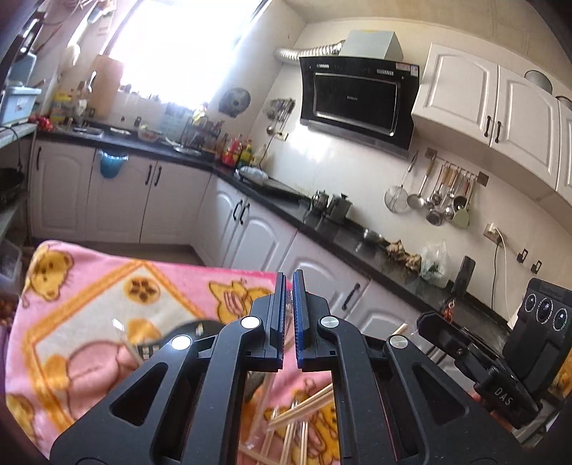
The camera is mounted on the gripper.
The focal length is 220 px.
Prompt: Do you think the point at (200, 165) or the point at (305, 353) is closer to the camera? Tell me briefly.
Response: Going with the point at (305, 353).

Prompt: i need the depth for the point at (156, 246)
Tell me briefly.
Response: Around 1.41 metres.

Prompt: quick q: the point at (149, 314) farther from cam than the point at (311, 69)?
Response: nope

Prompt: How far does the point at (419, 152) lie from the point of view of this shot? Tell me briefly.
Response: It's roughly 1.13 metres from the lens.

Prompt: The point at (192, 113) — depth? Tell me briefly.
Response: Around 1.59 metres.

